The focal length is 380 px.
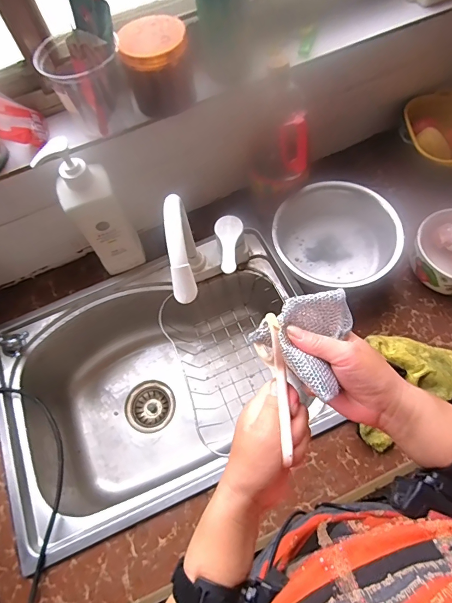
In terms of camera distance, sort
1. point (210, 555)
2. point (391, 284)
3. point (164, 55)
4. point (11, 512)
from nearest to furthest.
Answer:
point (210, 555)
point (164, 55)
point (11, 512)
point (391, 284)

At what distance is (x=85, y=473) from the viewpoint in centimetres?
76.2

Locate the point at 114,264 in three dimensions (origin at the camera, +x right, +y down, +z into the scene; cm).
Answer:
(-21.4, -7.1, 72.4)

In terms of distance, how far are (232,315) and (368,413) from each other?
1.608ft

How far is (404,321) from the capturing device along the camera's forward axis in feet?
2.18

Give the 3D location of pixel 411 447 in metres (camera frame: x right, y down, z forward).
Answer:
(0.162, 0.127, 0.331)

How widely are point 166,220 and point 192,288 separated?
0.299 feet

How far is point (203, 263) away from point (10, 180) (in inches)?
13.73

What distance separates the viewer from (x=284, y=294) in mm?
715

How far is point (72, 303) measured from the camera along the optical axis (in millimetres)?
743

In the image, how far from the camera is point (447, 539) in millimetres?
265

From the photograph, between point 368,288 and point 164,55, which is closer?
point 164,55

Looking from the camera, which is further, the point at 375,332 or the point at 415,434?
the point at 375,332

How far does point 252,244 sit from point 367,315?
0.854 ft

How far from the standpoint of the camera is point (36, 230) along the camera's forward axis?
0.72 meters

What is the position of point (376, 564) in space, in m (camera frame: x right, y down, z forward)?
(0.107, 0.186, 0.268)

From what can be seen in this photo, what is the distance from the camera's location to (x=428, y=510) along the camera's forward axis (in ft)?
1.04

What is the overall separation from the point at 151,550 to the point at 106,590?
78 millimetres

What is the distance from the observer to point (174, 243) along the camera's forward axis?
461 millimetres

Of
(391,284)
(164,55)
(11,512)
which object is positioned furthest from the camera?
(391,284)

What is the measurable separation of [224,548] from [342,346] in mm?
193

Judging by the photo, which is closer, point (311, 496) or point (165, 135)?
point (311, 496)

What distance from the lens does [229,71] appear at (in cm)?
59.4
